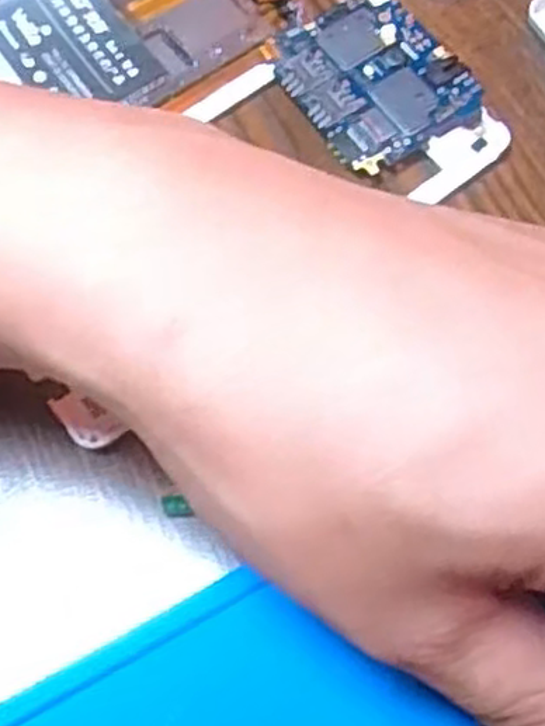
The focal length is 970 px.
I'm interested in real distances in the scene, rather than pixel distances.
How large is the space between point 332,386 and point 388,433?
0.011 metres

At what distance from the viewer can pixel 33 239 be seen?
157 millimetres

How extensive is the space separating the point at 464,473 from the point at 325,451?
0.067 ft

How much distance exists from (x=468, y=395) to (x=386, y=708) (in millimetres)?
92

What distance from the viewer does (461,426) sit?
0.142 metres

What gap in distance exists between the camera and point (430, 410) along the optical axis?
5.66 inches

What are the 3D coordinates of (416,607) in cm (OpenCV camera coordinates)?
(2.3, 3.8, 15.8)

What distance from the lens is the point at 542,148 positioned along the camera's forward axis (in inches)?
10.43

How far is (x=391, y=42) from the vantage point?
275 mm

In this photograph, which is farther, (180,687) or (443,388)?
(180,687)

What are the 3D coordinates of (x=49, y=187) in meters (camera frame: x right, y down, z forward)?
(-0.037, -0.029, 0.160)

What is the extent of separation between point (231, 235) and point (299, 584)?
5.8 centimetres

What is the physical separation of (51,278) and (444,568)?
0.076 metres

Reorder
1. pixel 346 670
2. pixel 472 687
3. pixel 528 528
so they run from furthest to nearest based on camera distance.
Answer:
pixel 346 670
pixel 472 687
pixel 528 528

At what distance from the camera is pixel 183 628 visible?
0.707 feet

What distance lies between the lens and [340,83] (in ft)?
0.885

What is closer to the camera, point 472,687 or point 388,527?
point 388,527

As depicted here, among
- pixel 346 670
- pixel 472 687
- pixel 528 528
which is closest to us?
pixel 528 528

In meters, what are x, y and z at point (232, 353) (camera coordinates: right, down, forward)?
(-0.006, -0.002, 0.150)

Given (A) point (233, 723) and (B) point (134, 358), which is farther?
(A) point (233, 723)

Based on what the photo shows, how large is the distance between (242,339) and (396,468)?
0.030 metres

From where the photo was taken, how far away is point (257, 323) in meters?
0.151

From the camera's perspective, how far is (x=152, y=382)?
155mm
